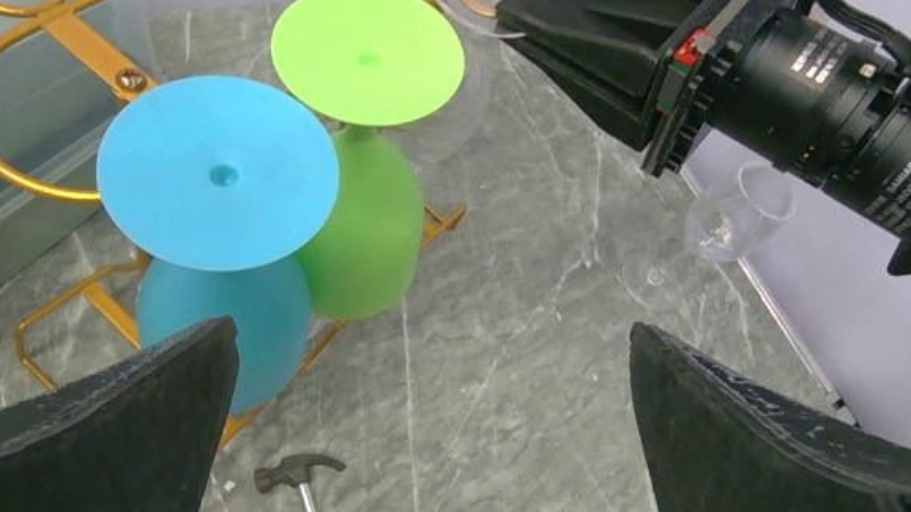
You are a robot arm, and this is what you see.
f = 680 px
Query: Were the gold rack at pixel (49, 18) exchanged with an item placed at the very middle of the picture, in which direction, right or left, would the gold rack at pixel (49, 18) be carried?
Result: right
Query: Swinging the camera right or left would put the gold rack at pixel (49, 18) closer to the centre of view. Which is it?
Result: left
